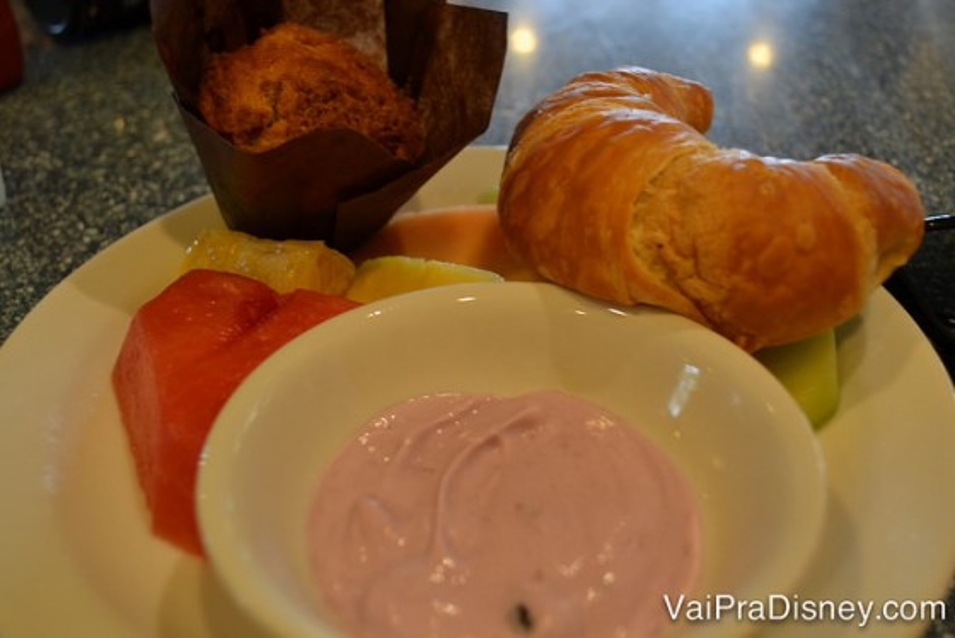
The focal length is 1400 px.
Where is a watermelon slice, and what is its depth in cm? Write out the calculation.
Location: (198, 376)
Opposite edges: (154, 529), (246, 280)
Size in the image = √((246 - 154)² + (529 - 280)²) = 265 px
Real size ≈ 7.2 cm
Distance from the camera = focal length · real size / size in the image = 1400 · 7.2 / 265 = 38.0 cm
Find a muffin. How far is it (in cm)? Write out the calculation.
Location: (306, 92)
Opposite edges: (203, 77), (416, 110)
Size in the image = √((416 - 203)² + (110 - 77)²) = 216 px
Real size ≈ 6.7 cm
Distance from the camera = focal length · real size / size in the image = 1400 · 6.7 / 216 = 43.4 cm
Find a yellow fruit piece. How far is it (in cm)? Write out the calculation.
Location: (273, 261)
Opposite edges: (188, 248), (353, 275)
Size in the image = √((353 - 188)² + (275 - 248)²) = 167 px
Real size ≈ 5.1 cm
Distance from the camera = focal length · real size / size in the image = 1400 · 5.1 / 167 = 42.8 cm
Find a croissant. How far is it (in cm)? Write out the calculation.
Location: (696, 214)
Opposite edges: (505, 162), (904, 261)
Size in the image = √((904 - 505)² + (261 - 162)²) = 411 px
Real size ≈ 10.7 cm
Distance from the camera = focal length · real size / size in the image = 1400 · 10.7 / 411 = 36.4 cm
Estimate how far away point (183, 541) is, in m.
0.36
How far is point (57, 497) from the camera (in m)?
0.36
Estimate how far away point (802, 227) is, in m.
0.35
